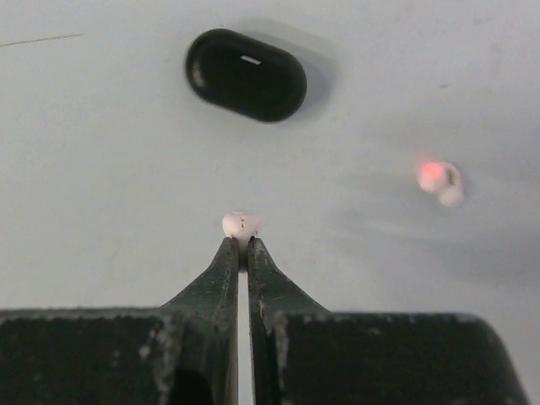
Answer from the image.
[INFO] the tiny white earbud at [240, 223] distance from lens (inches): 5.8
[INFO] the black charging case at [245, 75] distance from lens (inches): 7.4
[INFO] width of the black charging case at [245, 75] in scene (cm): 3.8
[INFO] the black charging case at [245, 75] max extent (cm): 6.5
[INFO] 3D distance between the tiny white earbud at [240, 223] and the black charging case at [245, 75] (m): 0.084
